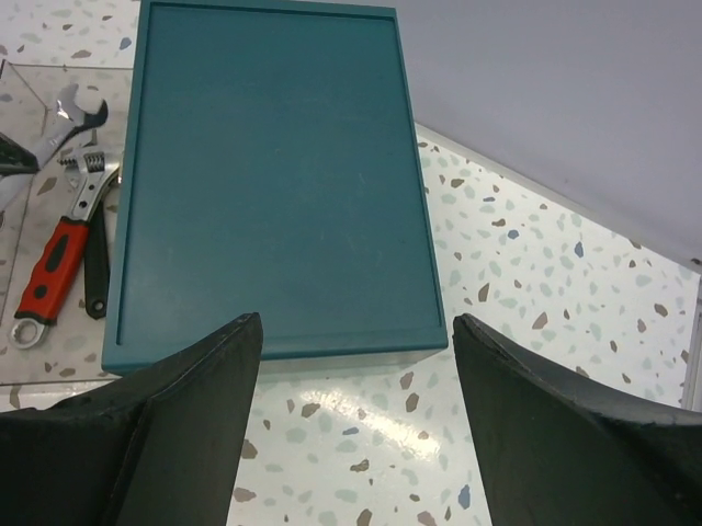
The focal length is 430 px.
Input: Need to know the nearer one: pixel (65, 38) or pixel (338, 384). Reply in plain English.
Output: Pixel (338, 384) is in front.
Input: how far is it pixel (440, 134) to pixel (65, 38)
Reply in plain English.
Output: approx 491 millimeters
Input: Which has the larger depth value, pixel (70, 210) or pixel (423, 160)? Reply in plain English.
Output: Pixel (423, 160) is deeper.
Input: Say the depth of pixel (524, 128). Reply in plain English.
Output: Roughly 519 millimeters from the viewpoint.
Input: I want to know how far pixel (242, 32) is from the camera. Reply in plain English.
Output: Roughly 375 millimeters from the viewpoint.
Input: Give me the range from the camera to pixel (440, 134). Reply in plain English.
Output: 581 millimeters or so.
Input: Could you work out the distance between pixel (338, 384) and pixel (242, 32)? Reply in plain English.
Output: About 343 millimeters, straight-line.
